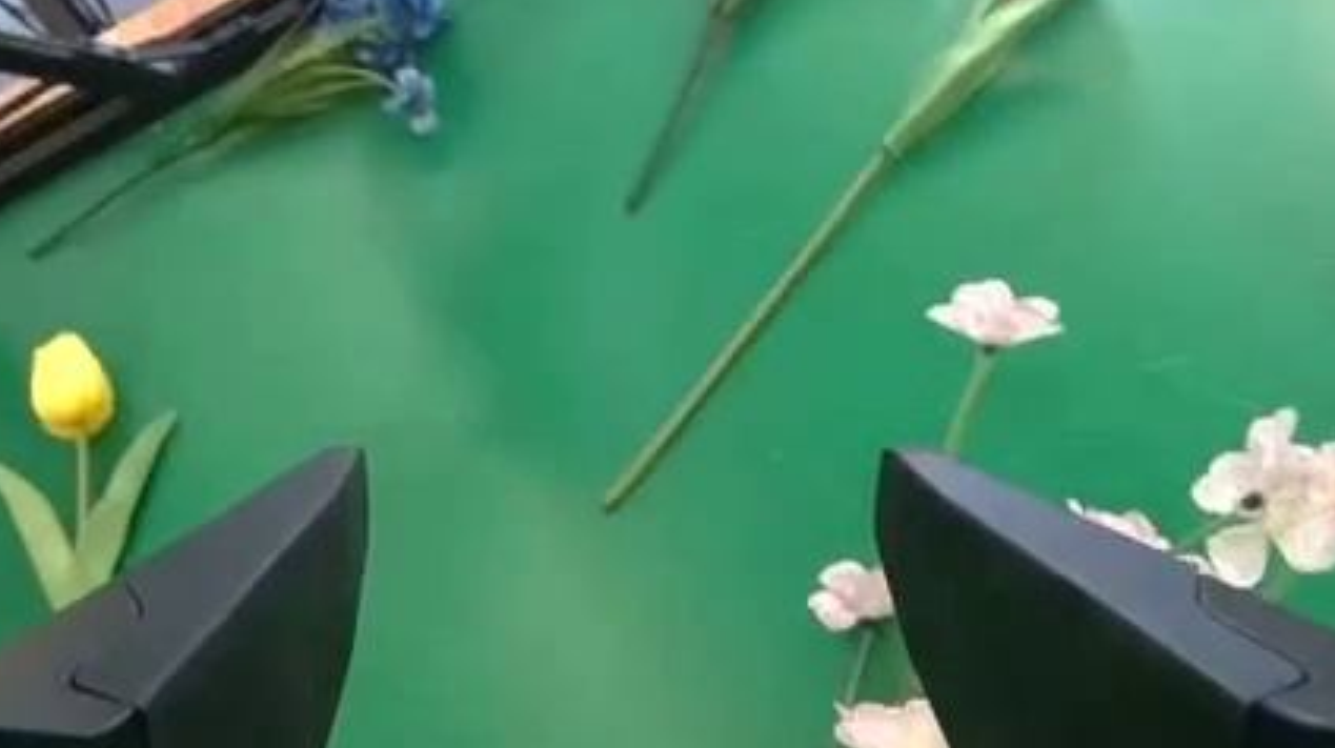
The camera sees the yellow tulip at a depth of 45.8 centimetres.
At its longest, the yellow tulip measures roughly 4.8 centimetres.
The stem at pixel (714, 45) is at a depth of 49.9 centimetres.
Measured in 3D, the distance from the stem at pixel (714, 45) to the yellow tulip at pixel (67, 377) is 33.8 centimetres.
